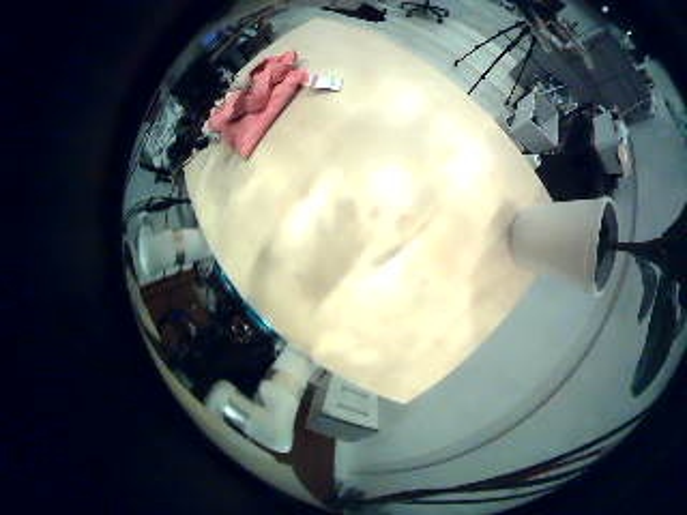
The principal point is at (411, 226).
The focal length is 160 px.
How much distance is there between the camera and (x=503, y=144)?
350 millimetres

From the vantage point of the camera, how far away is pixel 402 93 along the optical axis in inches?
11.99

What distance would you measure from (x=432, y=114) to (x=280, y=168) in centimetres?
35.5

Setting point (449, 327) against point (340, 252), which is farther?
point (449, 327)

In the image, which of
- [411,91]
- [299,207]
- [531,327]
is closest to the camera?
[299,207]

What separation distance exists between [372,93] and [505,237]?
0.46m

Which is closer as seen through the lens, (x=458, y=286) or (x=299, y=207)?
(x=299, y=207)

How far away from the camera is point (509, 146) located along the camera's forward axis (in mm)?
353

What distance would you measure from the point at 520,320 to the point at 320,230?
92.9cm

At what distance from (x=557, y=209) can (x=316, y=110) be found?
549 mm

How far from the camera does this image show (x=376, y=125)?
0.30 meters

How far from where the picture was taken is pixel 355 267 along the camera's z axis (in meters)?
0.30

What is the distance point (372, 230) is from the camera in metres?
0.31

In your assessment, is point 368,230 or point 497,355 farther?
point 497,355

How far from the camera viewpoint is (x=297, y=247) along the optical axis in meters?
0.28

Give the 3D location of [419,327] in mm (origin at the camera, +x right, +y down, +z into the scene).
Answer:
(16, 228, 329)

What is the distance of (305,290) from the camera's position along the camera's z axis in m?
0.29

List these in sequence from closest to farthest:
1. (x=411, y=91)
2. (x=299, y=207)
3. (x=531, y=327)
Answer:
(x=299, y=207) < (x=411, y=91) < (x=531, y=327)

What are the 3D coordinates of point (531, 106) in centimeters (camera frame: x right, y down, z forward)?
(82.2, -83.4, 77.1)

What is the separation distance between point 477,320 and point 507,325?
0.55 m

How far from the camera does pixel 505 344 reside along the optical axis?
61.8 cm

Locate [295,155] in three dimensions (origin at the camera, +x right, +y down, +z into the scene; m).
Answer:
(-0.246, -0.149, 0.273)

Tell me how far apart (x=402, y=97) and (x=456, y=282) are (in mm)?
436
